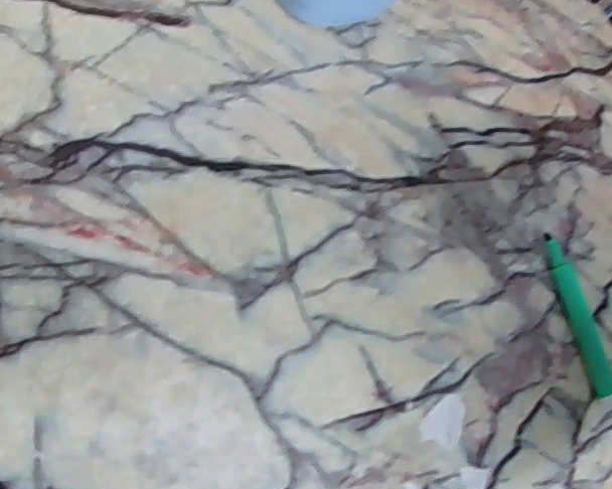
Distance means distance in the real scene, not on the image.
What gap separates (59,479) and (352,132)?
250 millimetres

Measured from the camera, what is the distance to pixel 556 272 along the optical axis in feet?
1.40

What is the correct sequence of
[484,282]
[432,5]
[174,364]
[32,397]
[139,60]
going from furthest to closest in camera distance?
[432,5], [484,282], [139,60], [174,364], [32,397]

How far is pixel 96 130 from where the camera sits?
29.6 centimetres

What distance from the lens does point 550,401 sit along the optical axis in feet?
1.25

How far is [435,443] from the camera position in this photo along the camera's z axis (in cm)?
32.2

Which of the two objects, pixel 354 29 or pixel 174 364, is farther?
pixel 354 29

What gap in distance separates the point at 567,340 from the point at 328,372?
19.2 cm

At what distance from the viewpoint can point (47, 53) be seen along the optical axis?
29.9cm

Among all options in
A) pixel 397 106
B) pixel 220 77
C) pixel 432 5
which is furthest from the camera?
pixel 432 5

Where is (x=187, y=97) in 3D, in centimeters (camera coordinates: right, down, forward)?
(-6.0, -7.5, 33.3)

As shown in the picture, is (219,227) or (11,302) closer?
(11,302)

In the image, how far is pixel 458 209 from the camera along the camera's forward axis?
0.41 metres

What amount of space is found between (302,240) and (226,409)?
0.10 meters

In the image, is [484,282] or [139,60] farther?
[484,282]

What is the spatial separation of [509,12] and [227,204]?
394mm

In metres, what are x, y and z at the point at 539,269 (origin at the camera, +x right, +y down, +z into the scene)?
(0.153, 0.015, 0.427)

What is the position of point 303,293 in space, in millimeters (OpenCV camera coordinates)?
(-1, 23, 319)

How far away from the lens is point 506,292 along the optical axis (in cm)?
40.0

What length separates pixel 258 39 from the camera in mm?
377

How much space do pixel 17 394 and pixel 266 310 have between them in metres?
0.12

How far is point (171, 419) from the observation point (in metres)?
0.26

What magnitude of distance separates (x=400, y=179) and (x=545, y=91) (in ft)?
0.76
